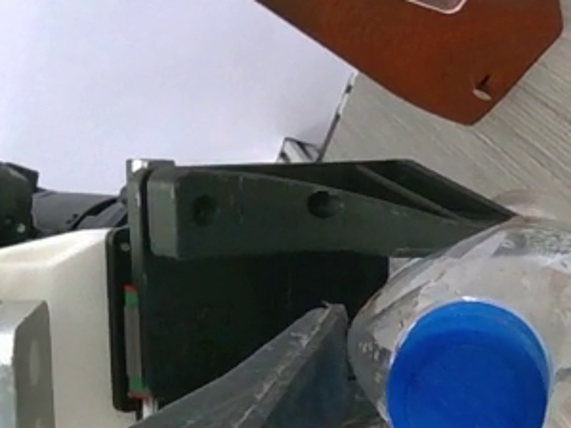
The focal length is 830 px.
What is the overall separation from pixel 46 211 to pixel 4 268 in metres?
0.092

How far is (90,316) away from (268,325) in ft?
0.158

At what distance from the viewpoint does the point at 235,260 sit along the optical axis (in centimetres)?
23.8

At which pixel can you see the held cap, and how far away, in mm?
[470,386], 141 mm

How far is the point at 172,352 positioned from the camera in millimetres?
228

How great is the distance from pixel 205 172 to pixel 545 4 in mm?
334

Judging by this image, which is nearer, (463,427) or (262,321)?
(463,427)

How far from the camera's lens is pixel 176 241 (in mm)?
214

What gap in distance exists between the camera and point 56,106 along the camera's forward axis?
74.7cm

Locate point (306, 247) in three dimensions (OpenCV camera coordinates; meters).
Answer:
(0.007, 0.009, 0.227)

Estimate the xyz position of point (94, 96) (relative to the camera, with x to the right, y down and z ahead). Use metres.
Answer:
(-0.153, -0.098, 0.750)

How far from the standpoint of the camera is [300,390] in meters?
0.113

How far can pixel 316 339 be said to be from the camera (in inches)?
5.06

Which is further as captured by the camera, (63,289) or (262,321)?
(262,321)

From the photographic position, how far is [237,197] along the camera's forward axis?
0.720ft

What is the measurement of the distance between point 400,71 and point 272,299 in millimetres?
284

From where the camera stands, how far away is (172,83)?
759 mm

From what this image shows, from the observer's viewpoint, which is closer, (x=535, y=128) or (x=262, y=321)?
(x=262, y=321)
